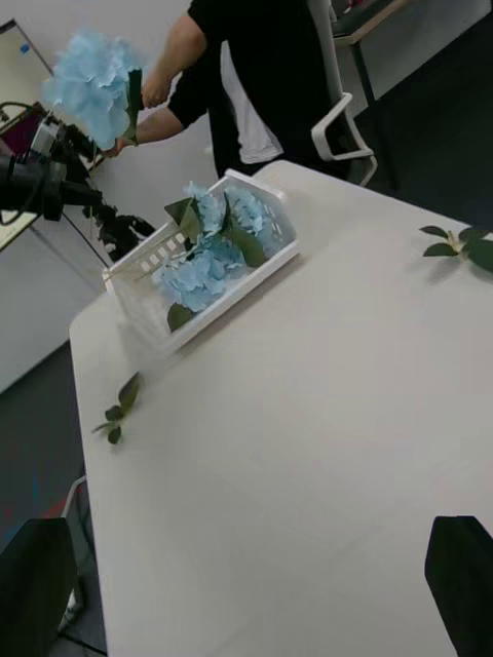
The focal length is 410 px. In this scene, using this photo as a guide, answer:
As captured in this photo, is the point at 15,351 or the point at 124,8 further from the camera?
the point at 15,351

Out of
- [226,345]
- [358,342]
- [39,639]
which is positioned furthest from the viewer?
[226,345]

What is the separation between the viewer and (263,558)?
17.63 inches

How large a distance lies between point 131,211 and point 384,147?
1456mm

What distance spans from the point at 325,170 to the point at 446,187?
0.841 m

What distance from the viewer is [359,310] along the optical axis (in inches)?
24.02

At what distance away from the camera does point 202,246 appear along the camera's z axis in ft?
2.597

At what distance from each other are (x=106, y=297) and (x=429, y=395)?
2.839 ft

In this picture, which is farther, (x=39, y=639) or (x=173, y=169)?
(x=173, y=169)

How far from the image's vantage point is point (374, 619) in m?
0.364

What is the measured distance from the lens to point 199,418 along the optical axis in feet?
2.071

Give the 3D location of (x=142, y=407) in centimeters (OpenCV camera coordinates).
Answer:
(-17.7, 13.8, 72.0)

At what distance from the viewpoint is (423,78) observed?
259.1 centimetres

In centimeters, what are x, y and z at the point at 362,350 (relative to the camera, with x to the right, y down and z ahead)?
(16.8, 2.9, 56.1)

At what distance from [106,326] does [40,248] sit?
1.614 meters

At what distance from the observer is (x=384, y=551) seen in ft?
1.292

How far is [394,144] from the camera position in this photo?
2276mm
